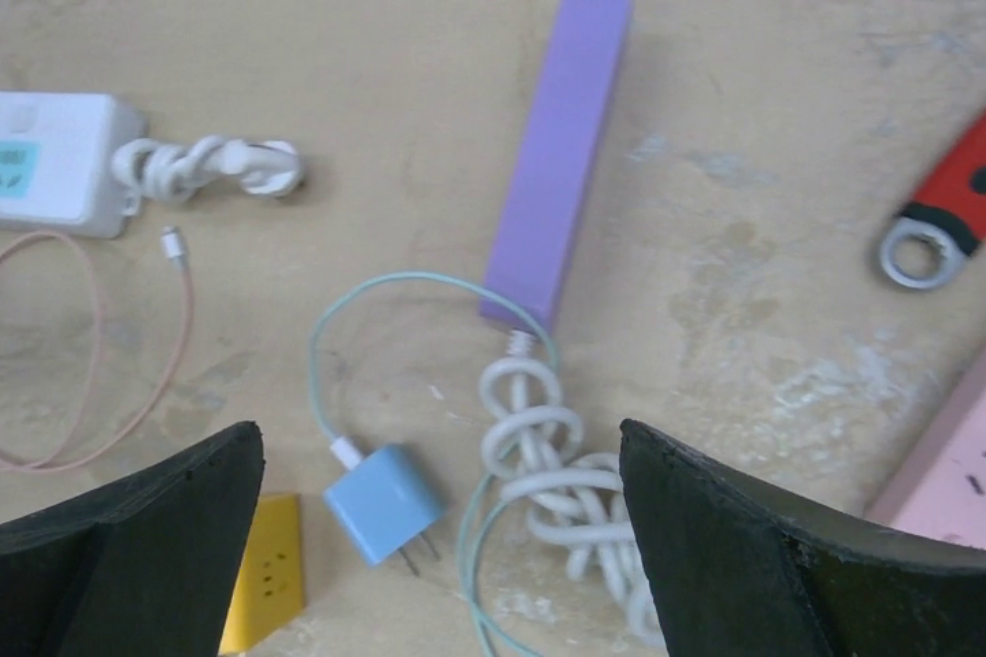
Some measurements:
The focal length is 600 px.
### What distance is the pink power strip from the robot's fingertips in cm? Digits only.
21.3

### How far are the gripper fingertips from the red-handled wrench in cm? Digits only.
25.8

